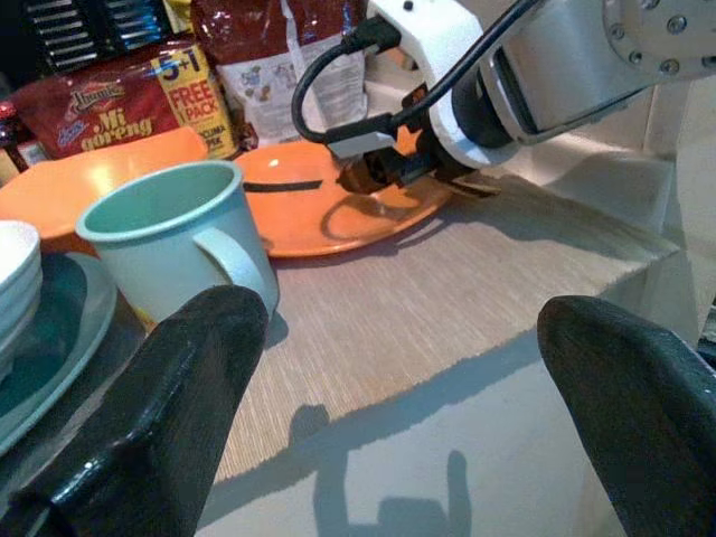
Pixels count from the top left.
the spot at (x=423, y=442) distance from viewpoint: 29.8 centimetres
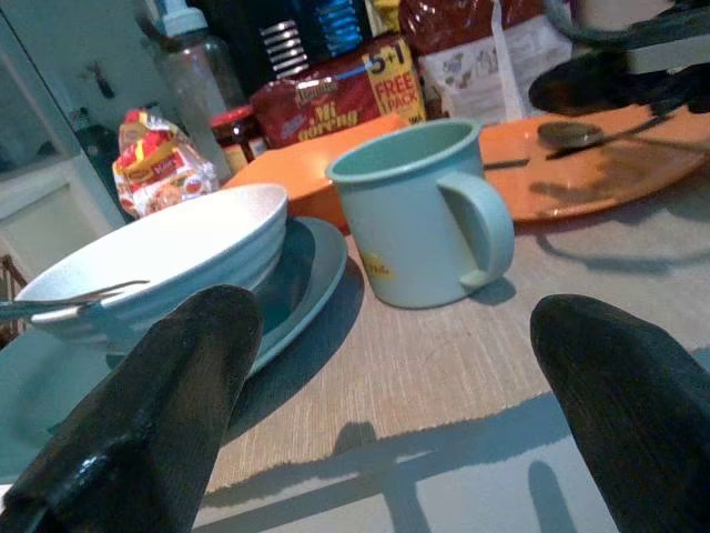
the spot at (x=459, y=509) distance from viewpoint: 25.8 centimetres
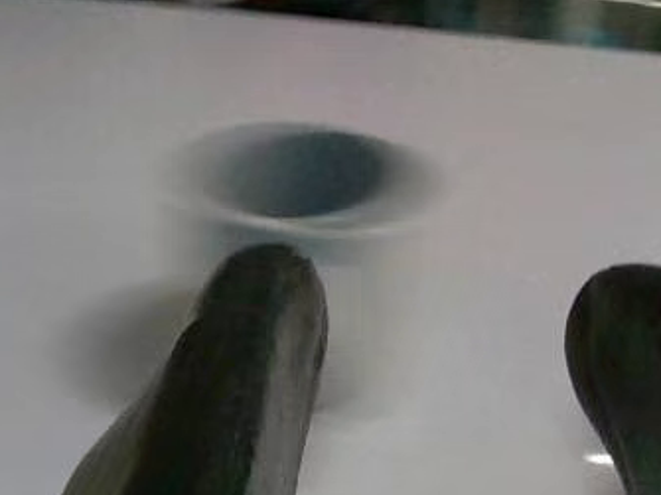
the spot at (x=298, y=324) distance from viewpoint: 8.6 centimetres
